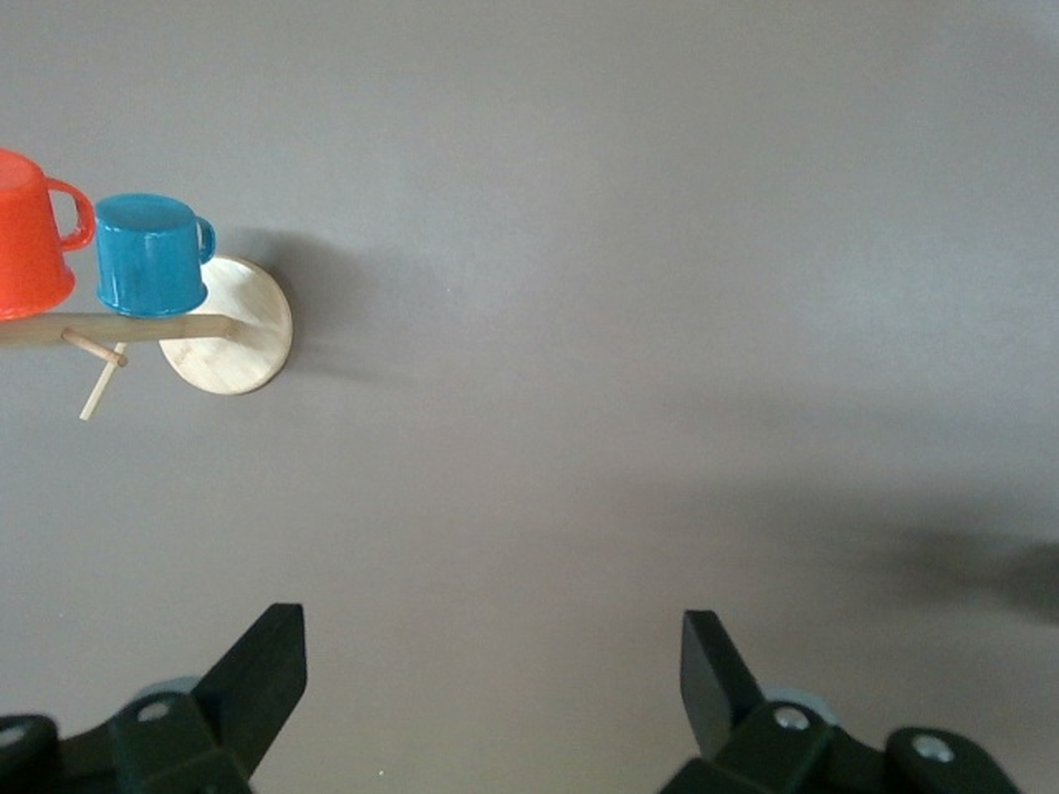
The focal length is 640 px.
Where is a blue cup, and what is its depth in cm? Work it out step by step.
Position in the image: (156, 247)
Edge pixels: (154, 196), (154, 316)
Size in pixels = 316 - 196 = 120 px
True size ~ 8.9 cm
Distance = focal length * true size / size in pixels = 640 * 8.9 / 120 = 47.5 cm
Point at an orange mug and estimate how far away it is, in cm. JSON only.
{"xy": [35, 273], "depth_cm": 34.5}
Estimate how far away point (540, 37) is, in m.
0.559
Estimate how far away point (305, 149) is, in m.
0.587
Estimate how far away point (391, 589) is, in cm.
63.9
